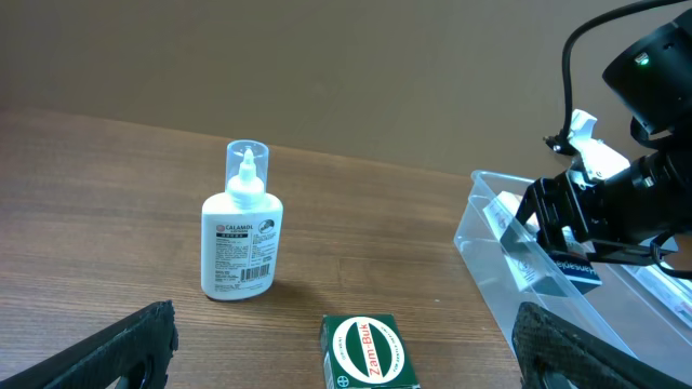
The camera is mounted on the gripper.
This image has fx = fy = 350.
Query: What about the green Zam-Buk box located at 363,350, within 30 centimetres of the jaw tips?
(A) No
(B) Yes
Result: B
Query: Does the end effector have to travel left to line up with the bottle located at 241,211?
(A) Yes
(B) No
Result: A
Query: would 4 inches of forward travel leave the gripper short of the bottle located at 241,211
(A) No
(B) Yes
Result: B
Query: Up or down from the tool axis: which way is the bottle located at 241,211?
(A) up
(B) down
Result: B
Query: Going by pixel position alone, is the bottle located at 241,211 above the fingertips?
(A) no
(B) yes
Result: B
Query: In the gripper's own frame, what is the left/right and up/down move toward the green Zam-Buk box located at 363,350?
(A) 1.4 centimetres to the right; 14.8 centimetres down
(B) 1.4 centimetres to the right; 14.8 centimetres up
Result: A
